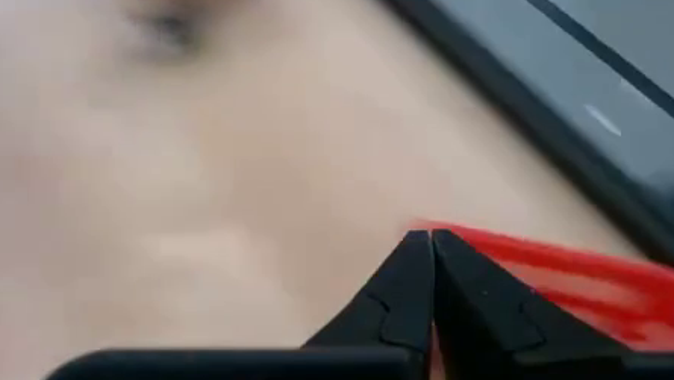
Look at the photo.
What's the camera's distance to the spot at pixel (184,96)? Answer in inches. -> 11.5 in
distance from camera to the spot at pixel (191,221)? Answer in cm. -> 25.3 cm
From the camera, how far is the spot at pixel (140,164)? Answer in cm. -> 26.9 cm
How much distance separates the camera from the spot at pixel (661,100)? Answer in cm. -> 141.6 cm
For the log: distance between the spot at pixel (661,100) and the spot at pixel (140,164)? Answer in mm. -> 1616 mm
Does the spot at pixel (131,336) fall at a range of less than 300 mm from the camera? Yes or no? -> yes
